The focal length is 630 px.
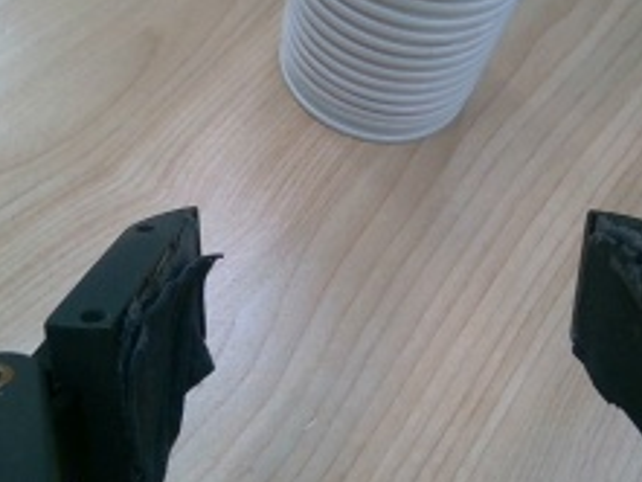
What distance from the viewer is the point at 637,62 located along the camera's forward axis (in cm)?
25.7

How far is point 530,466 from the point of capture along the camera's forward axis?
0.578 ft

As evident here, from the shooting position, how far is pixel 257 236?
7.78 inches

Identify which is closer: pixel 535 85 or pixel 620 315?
pixel 620 315

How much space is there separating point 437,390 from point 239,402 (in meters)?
0.057

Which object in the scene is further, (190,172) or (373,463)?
(190,172)

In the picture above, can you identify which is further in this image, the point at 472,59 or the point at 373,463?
the point at 472,59

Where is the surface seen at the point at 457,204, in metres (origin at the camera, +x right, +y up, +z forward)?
(0.046, 0.012, 0.214)

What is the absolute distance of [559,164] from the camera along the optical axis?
22.7cm

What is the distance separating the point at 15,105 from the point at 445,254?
149 mm

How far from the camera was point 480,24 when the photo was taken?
18.2 cm

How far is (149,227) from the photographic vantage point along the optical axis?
0.097 m

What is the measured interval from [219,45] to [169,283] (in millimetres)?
165

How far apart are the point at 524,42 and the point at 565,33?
0.020 meters

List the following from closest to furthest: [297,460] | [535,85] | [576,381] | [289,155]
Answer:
1. [297,460]
2. [576,381]
3. [289,155]
4. [535,85]

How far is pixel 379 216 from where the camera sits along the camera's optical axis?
207 mm

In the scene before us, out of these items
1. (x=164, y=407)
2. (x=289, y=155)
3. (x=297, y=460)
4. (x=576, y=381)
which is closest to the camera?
(x=164, y=407)

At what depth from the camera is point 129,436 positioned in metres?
0.073

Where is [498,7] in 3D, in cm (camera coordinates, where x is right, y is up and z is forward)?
(5.1, 6.7, 18.0)

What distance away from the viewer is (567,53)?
0.254 m

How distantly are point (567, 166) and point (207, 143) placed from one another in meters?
0.128

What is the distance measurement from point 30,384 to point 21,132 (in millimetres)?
158

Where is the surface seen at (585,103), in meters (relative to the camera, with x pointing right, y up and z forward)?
(0.103, 0.054, 0.243)
